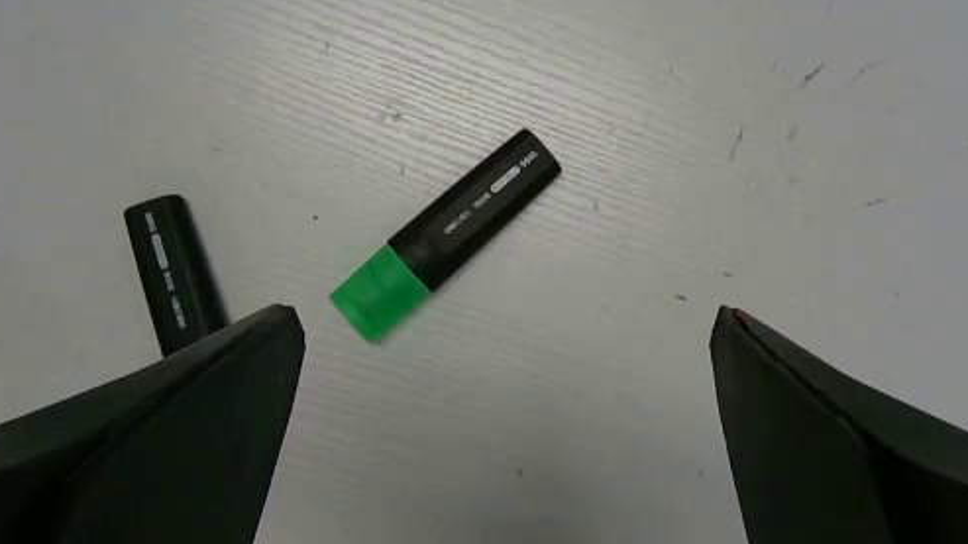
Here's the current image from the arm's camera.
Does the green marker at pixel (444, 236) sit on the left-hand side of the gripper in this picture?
Yep

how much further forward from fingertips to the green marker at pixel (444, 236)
Still 0.112m.

